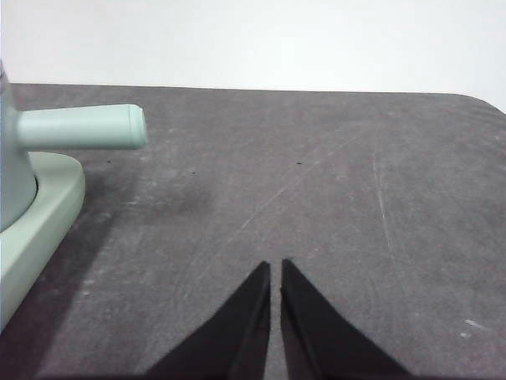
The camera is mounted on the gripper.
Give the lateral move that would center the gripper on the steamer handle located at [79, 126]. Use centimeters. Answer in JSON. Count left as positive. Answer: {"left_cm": 13.1}
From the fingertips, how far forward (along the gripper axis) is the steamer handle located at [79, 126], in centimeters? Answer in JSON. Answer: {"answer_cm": 14.6}
